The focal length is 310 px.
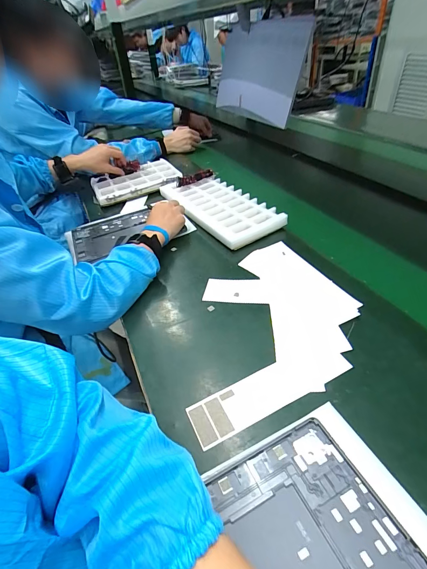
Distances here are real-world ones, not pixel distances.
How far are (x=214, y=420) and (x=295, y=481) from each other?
0.355ft

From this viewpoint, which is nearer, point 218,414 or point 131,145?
point 218,414

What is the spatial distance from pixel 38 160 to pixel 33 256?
21.97 inches

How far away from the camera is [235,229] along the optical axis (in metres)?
0.646

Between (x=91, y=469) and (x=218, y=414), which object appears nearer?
(x=91, y=469)

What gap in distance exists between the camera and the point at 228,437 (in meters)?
0.354

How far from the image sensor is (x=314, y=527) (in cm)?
28.2

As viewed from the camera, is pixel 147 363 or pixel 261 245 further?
pixel 261 245

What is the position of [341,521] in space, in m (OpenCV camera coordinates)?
(0.119, 0.220, 0.284)

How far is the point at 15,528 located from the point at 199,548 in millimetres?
116

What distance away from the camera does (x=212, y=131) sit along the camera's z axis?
1.303 m

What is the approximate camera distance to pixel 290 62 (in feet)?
3.273

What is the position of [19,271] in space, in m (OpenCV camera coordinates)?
(-0.268, -0.018, 0.422)

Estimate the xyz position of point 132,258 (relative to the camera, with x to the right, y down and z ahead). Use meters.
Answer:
(-0.145, -0.046, 0.550)

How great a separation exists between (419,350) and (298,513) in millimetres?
267

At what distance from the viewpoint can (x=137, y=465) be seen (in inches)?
8.67

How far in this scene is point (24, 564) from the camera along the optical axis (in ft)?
0.620

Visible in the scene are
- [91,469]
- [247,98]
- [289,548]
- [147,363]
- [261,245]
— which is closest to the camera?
[91,469]

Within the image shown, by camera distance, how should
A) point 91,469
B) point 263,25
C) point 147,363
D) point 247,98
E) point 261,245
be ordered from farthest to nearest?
point 247,98
point 263,25
point 261,245
point 147,363
point 91,469

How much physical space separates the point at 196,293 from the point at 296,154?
76.8 centimetres

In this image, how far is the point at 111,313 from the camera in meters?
0.501

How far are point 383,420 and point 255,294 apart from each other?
258 mm

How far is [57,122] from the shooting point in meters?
0.978
